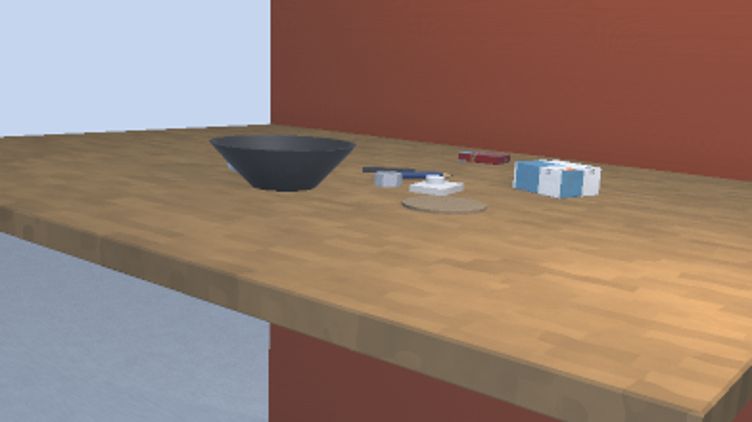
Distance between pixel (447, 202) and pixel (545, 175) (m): 0.175
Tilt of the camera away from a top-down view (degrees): 79
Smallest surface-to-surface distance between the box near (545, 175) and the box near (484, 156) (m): 0.214
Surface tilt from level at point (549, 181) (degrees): 90
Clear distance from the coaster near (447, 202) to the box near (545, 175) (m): 0.130
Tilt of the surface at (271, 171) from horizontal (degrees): 47
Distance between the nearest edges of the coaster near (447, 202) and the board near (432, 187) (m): 0.022
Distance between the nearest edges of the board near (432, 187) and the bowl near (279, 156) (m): 0.086
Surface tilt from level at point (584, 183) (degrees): 90
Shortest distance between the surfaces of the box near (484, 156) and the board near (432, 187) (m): 0.294
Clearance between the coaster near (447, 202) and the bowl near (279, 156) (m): 0.098
